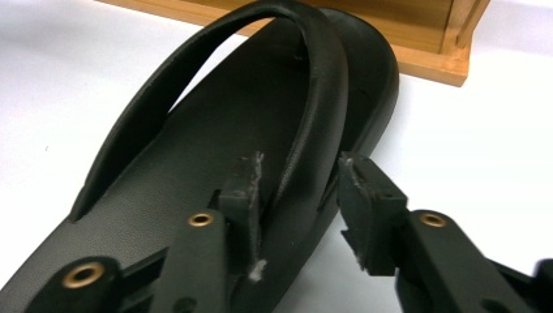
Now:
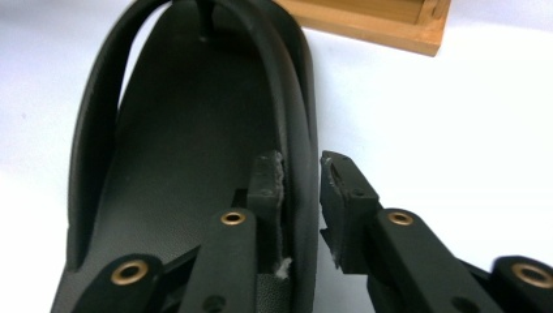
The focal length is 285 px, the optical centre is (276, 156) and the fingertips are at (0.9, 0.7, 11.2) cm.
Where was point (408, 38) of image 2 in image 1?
[434, 68]
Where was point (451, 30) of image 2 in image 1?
[476, 58]
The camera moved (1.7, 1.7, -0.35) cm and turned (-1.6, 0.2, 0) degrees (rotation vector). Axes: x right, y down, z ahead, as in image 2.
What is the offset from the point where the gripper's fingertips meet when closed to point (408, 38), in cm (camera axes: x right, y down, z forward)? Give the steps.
Same point in image 1: (434, 68)
Lens distortion: small
With the camera's turn undone = (434, 68) rotated by (1.6, -0.2, 0) degrees = (434, 59)
Shift in x = 434 - 408 = 26 px
Pixels from centre = 434 - 276 = 158 px
Depth = (focal length × move right - pixels from centre × move ahead) / shift = (285 × 1.7 - 158 × (-0.35)) / 26 = (484.5 - (-55.3)) / 26 = 539.8 / 26 = 20.8 cm
Right of the camera ≈ 9.8 cm
Down from the camera ≈ -8.7 cm
Offset = (right, down, depth) - fingertips = (9.8, -8.7, 20.8) - (0.9, 0.7, 11.2) = (8.9, -9.4, 9.6) cm
Would the fingertips close on that exact spot? no
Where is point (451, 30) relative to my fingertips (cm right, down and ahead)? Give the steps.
Same point in image 1: (476, 58)
Lens distortion: small
With the camera's turn undone = (476, 58) rotated by (1.6, -0.2, 0) degrees = (477, 49)
Shift in x = 477 - 451 = 26 px
Pixels from centre = 477 - 276 = 201 px
Depth = (focal length × move right - pixels from centre × move ahead) / shift = (285 × 1.7 - 201 × (-0.35)) / 26 = (484.5 - (-70.35)) / 26 = 554.85 / 26 = 21.3 cm
Right of the camera ≈ 13.3 cm
Down from the camera ≈ -9.5 cm
Offset = (right, down, depth) - fingertips = (13.3, -9.5, 21.3) - (0.9, 0.7, 11.2) = (12.4, -10.2, 10.1) cm
Would the fingertips close on that exact spot? no
